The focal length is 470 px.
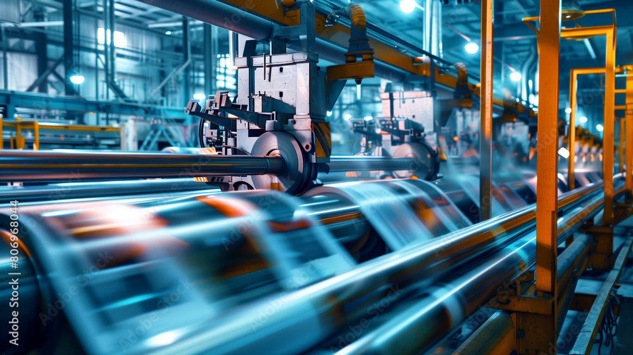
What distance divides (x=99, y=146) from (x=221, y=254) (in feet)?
25.4

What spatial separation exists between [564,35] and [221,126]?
2.85m

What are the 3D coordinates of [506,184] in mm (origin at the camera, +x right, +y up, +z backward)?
(1933, -68, -4785)

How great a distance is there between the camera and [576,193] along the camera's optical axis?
3.00 m

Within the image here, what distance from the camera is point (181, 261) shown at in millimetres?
1321

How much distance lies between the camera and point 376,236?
7.82ft

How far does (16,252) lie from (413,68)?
337 centimetres

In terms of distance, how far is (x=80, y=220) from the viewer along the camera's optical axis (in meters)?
1.24

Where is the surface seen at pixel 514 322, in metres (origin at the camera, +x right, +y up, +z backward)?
(0.66, -0.48, -1.56)

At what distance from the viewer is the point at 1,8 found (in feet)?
28.2

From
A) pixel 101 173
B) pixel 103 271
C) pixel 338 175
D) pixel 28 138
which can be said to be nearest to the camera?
pixel 103 271

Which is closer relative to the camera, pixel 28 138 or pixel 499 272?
pixel 499 272

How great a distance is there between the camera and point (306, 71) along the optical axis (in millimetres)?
2400

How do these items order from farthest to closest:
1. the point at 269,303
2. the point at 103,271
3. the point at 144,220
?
the point at 144,220, the point at 103,271, the point at 269,303

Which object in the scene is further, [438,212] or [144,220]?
[438,212]

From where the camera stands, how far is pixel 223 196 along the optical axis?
174 cm

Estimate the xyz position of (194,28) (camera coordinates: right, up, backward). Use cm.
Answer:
(-380, 465, -1469)

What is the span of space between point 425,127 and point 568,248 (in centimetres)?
151

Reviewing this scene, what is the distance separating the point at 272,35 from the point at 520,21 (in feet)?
33.4

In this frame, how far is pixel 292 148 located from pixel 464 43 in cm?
1087

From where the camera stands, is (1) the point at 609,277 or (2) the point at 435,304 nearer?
(2) the point at 435,304

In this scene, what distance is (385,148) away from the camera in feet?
13.4

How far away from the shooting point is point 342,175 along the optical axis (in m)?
4.51
